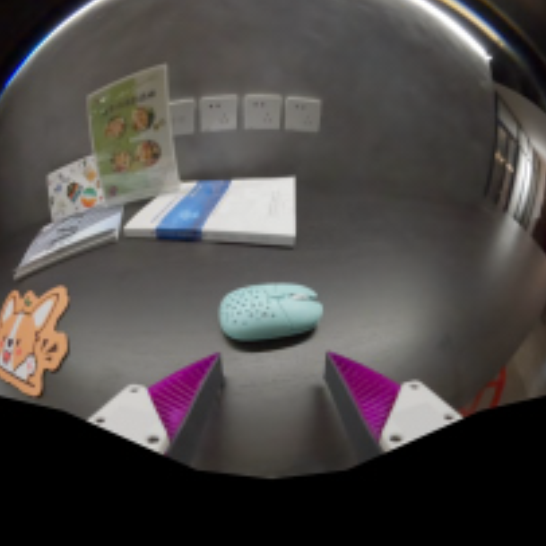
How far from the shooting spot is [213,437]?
0.146 m

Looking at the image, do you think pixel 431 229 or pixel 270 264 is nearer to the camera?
pixel 270 264

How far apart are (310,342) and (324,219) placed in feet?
0.905

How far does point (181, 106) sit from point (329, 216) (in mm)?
427

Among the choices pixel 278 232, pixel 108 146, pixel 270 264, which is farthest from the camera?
pixel 108 146

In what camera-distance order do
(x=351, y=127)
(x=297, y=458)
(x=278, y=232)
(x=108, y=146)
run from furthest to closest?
(x=351, y=127)
(x=108, y=146)
(x=278, y=232)
(x=297, y=458)

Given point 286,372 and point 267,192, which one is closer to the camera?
point 286,372

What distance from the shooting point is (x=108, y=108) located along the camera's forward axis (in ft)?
1.022

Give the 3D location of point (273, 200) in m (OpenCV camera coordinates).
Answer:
(0.000, -0.135, 0.426)

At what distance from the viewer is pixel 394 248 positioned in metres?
0.365

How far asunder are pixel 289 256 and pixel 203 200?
0.215m

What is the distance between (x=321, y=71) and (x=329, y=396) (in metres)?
0.645

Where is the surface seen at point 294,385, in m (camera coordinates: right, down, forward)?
(0.019, 0.098, 0.188)

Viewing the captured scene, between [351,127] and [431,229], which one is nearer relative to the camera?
[431,229]

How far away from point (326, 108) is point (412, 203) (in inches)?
13.69

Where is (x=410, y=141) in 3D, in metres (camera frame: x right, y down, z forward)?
(0.422, -0.399, 0.542)

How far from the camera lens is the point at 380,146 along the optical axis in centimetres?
55.1

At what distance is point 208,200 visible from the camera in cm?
42.4

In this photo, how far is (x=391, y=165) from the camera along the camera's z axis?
23.30 inches

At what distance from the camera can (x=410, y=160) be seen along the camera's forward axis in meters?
0.582

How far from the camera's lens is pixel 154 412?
0.255 feet

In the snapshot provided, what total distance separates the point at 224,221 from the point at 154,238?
0.126m

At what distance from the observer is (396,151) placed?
1.853 ft
